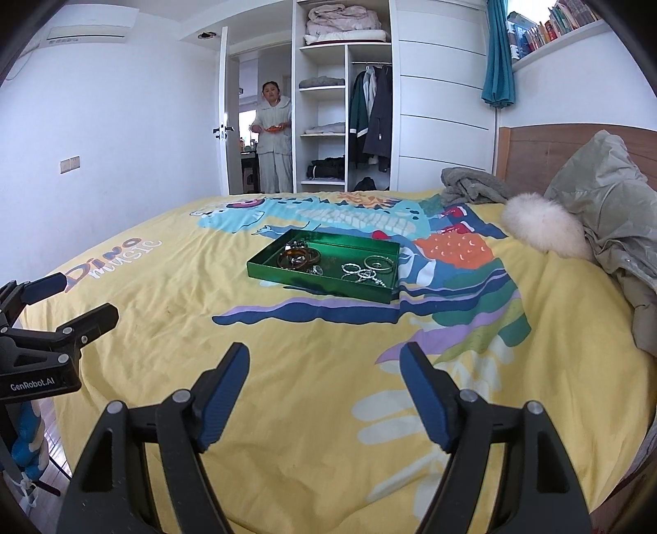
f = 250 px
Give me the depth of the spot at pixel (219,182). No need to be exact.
101 inches

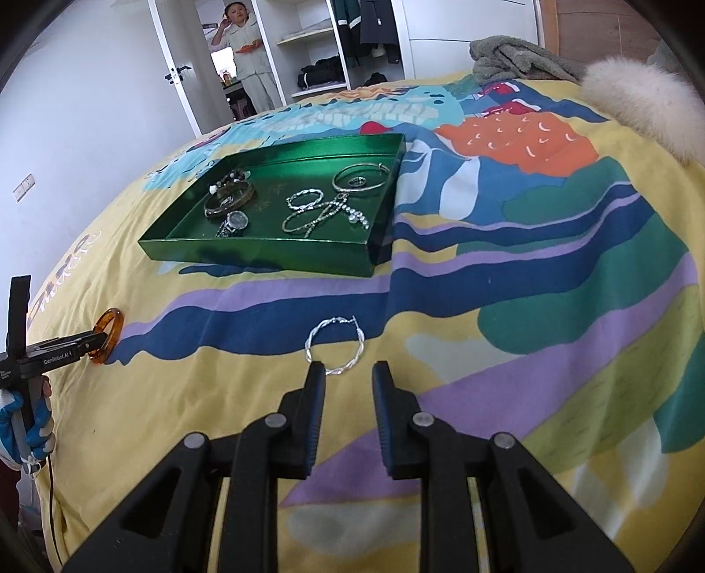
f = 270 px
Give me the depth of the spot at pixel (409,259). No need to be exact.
7 inches

